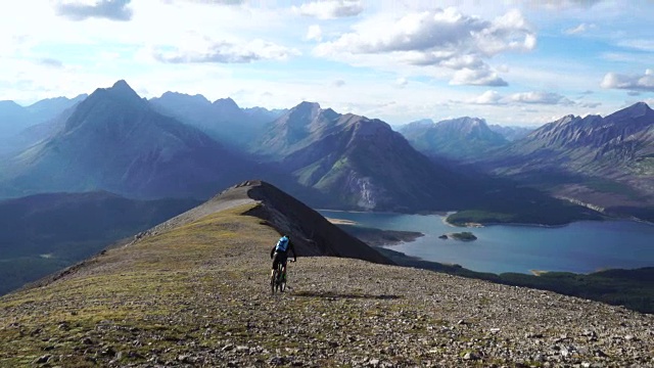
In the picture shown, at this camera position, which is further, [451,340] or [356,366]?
[451,340]

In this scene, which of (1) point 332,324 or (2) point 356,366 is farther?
(1) point 332,324

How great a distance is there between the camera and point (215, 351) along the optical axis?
17.3 m

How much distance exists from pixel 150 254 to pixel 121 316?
35749 millimetres

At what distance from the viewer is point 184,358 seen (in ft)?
53.5

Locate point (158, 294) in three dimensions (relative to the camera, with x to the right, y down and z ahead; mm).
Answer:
(-10220, 6741, 30453)

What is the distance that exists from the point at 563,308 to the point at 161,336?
72.7 feet

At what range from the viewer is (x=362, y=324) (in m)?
22.2

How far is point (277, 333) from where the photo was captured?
20.3m

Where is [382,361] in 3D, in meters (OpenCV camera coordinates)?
(1.79, 5.70, 16.09)

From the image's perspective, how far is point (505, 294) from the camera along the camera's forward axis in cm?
3312

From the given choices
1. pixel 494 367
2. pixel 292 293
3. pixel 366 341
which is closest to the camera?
pixel 494 367

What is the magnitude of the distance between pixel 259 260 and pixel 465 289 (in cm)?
2237

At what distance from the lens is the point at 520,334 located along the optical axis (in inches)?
793

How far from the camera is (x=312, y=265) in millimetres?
46906

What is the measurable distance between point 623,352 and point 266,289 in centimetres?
2114

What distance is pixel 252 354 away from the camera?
17031mm

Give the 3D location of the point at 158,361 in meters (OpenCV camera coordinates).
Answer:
(-5.39, 5.69, 16.06)

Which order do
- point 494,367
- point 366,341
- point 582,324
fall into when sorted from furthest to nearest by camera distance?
point 582,324 → point 366,341 → point 494,367

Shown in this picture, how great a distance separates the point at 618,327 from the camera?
75.4 ft

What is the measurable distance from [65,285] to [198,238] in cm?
2910

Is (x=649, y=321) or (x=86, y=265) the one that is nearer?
(x=649, y=321)

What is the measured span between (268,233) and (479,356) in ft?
193
